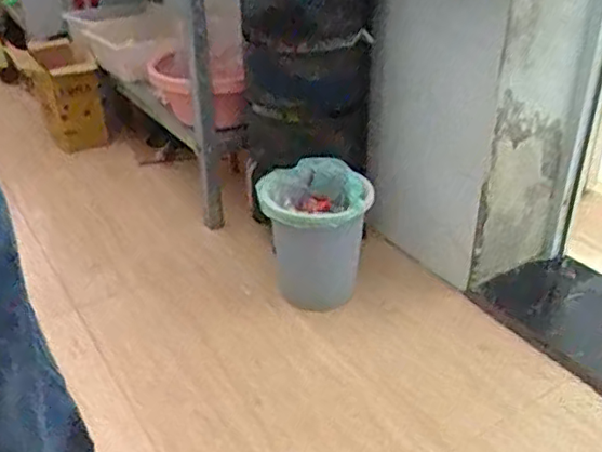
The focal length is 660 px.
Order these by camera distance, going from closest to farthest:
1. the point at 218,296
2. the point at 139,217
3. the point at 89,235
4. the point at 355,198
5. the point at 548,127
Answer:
the point at 548,127, the point at 355,198, the point at 218,296, the point at 89,235, the point at 139,217

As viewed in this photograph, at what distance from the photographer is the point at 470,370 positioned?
1.261 metres

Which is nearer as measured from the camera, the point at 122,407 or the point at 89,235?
the point at 122,407

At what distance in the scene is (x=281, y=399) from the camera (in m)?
1.237

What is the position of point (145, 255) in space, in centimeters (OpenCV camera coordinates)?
(-39.3, 7.5, 167.8)

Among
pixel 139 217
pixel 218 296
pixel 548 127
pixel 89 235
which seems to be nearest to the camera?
pixel 548 127

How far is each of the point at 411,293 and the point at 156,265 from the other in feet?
2.036

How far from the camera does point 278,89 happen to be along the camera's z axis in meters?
1.421

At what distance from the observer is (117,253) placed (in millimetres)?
1731

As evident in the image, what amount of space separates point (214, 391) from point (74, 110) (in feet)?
4.067

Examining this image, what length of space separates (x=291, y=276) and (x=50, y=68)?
1176mm

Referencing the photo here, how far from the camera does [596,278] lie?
55.15 inches

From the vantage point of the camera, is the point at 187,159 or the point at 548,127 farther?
the point at 187,159

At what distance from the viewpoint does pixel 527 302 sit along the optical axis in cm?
149.8

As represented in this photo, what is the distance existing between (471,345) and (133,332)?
705 mm

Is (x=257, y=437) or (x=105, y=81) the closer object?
(x=257, y=437)

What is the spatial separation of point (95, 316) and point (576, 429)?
0.995m

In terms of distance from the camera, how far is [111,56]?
77.87 inches

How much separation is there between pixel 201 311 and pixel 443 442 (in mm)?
592

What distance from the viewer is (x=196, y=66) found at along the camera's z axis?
1.543m

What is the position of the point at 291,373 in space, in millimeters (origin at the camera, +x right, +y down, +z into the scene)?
(-19, 287, 1284)

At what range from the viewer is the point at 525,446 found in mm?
1123

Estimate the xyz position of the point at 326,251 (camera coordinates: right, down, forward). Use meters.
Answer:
(0.053, 0.052, 1.350)
